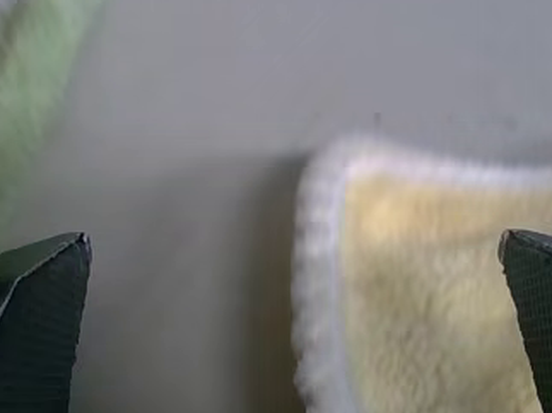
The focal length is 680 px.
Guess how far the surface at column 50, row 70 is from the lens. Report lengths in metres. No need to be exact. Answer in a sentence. The camera is separated from the surface at column 50, row 70 by 0.13 metres.
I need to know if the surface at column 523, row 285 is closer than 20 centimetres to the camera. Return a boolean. true
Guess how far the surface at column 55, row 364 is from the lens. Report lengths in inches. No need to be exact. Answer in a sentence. From the viewpoint of this photo, the surface at column 55, row 364 is 3 inches away.
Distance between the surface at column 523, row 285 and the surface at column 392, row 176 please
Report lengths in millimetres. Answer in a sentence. As the crow flies, the surface at column 523, row 285 to the surface at column 392, row 176 is 51 millimetres.
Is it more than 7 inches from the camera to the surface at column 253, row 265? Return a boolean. false
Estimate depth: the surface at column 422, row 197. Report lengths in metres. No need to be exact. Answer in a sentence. The surface at column 422, row 197 appears at a camera distance of 0.14 metres.
